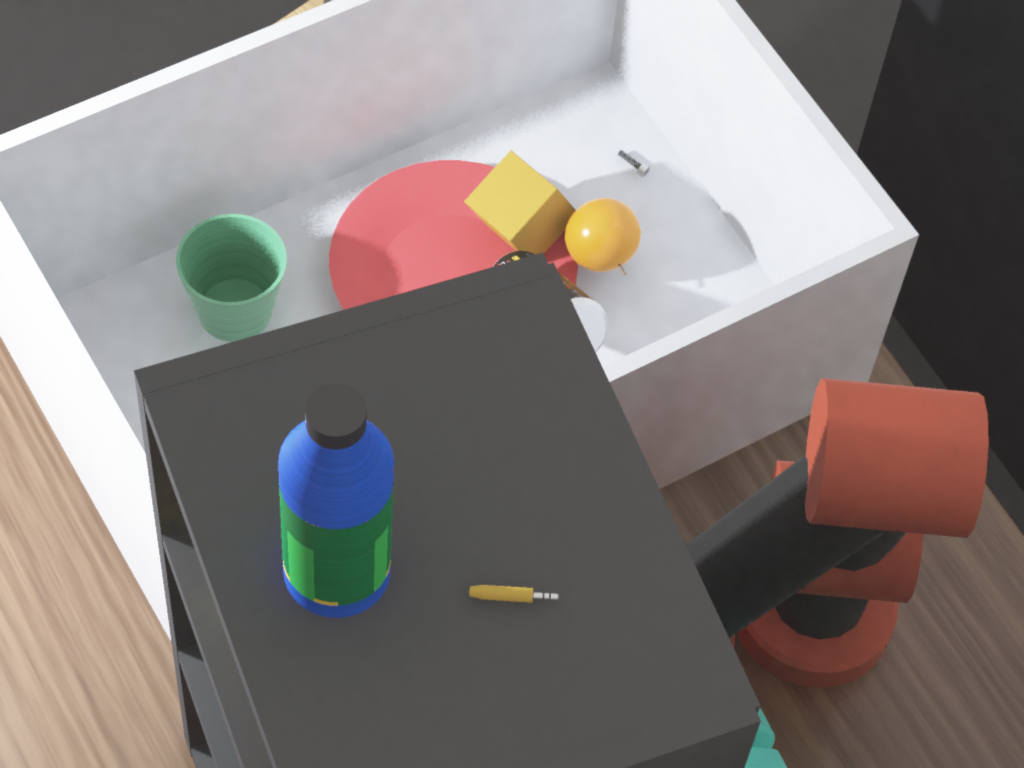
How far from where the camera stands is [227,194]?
2068 mm

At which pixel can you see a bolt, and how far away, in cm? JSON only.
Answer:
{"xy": [634, 163], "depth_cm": 215.2}

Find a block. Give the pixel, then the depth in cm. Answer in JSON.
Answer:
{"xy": [521, 205], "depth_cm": 204.3}

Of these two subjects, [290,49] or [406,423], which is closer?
[406,423]

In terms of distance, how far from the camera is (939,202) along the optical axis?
263.1cm

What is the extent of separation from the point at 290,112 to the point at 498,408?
0.67 meters

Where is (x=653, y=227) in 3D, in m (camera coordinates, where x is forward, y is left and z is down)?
(2.127, -0.120, -0.133)

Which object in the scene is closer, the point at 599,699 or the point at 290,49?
the point at 599,699

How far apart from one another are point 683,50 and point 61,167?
52.2 cm

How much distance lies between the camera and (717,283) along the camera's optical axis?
2.10 meters

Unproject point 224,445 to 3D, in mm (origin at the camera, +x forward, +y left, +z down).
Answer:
(1399, 160, 34)

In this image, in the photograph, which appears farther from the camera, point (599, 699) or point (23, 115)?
point (23, 115)

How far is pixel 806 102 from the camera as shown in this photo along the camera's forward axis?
6.336 feet

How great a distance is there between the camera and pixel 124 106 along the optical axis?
190.1cm

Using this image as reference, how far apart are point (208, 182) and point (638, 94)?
0.40 meters

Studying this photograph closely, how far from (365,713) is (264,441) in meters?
0.17

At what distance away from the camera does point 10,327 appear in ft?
6.46

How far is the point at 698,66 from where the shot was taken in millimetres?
2059

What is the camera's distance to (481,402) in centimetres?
142.3
